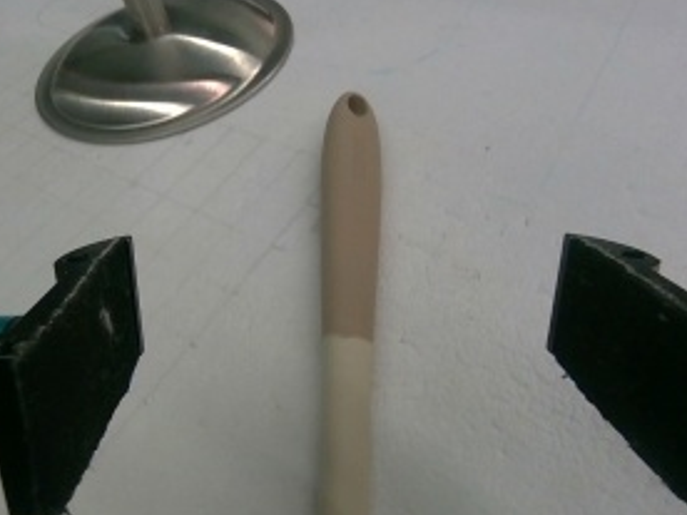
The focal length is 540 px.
1. If I'm looking through this camera, how far away is the spot at pixel 180,352?
[a] 7.0 inches
[b] 4.2 inches
a
2. The spot at pixel 648,473 and the spot at pixel 543,167: which one is nearer to the camera?
[a] the spot at pixel 648,473
[b] the spot at pixel 543,167
a
3. is the spot at pixel 304,167 nearer to camera compared to the spot at pixel 635,386
[a] Yes
[b] No
b
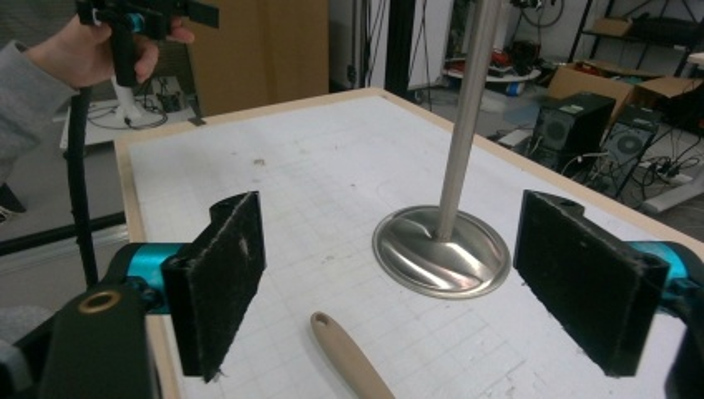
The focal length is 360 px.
4. If I'm looking through this camera, how far away is the spot at pixel 623,285?
[a] 1.1 inches
[b] 1.6 inches
[c] 2.4 inches
c
5. The spot at pixel 53,75 and the spot at pixel 626,143: which one is nearer to the camera?
[a] the spot at pixel 626,143
[b] the spot at pixel 53,75
b
6. is the spot at pixel 50,276 nearer to camera compared to the spot at pixel 195,133
[a] No
[b] Yes
a
